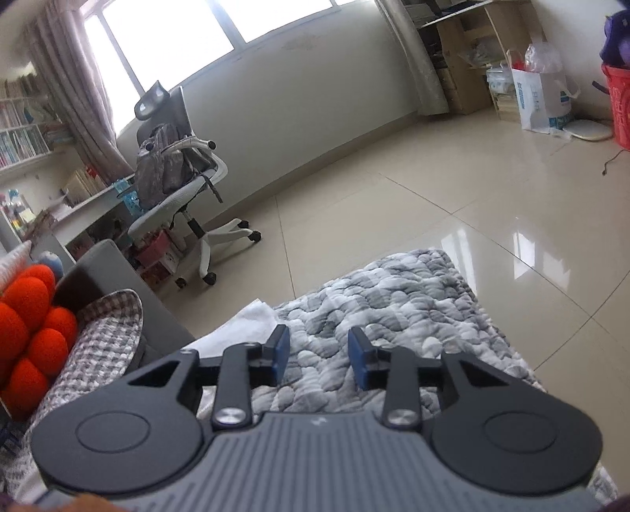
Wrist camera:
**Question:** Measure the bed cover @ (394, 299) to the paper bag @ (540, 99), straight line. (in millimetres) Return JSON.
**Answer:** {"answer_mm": 1385}

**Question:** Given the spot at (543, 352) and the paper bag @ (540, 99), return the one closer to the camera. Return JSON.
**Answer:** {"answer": "spot at (543, 352)"}

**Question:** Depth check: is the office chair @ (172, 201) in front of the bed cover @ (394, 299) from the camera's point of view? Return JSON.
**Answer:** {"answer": false}

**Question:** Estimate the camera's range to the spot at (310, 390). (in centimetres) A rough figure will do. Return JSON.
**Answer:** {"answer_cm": 15}

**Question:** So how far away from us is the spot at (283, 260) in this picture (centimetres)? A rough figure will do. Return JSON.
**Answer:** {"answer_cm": 121}

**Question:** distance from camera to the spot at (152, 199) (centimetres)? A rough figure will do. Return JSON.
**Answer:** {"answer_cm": 129}

